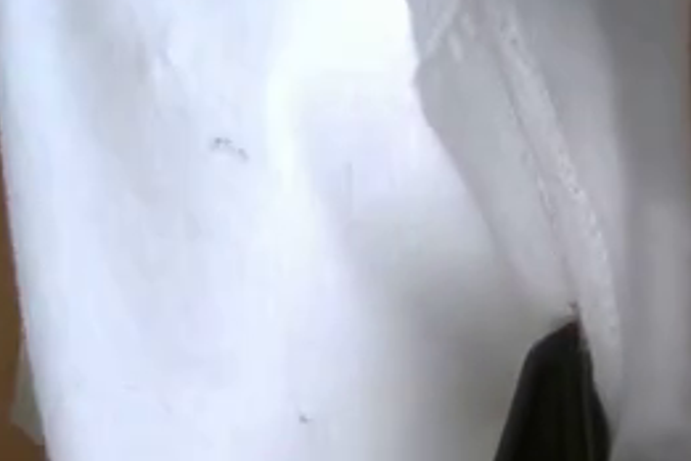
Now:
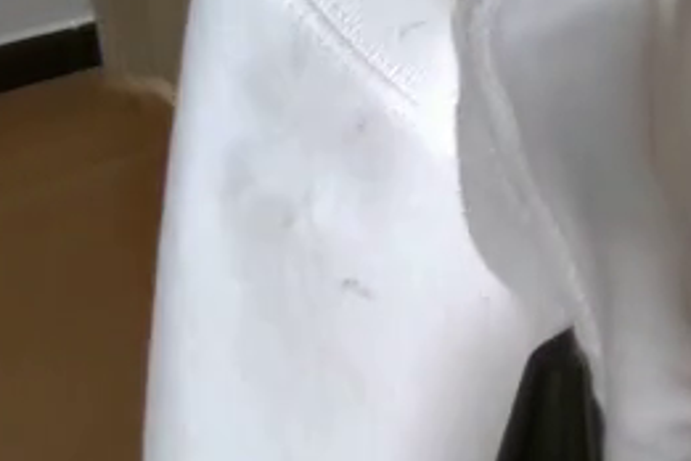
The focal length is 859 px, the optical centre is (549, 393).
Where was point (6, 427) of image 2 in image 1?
out of view
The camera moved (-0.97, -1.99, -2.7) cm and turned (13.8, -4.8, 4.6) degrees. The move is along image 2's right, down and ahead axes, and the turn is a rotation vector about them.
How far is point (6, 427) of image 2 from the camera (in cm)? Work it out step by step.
In image 1: out of view, so can't triangulate
Depth ≈ 114.2 cm
